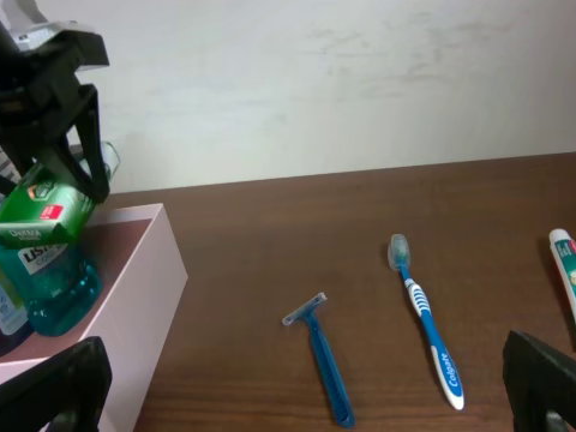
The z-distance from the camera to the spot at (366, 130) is 0.594 m.
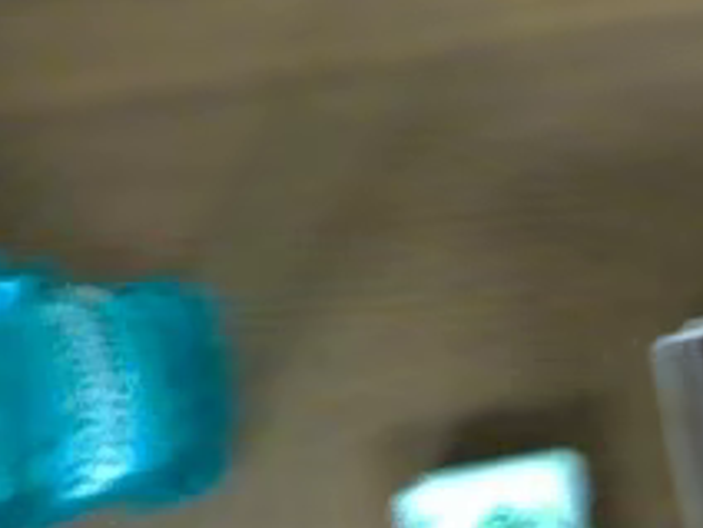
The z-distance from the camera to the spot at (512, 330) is 0.395 m.
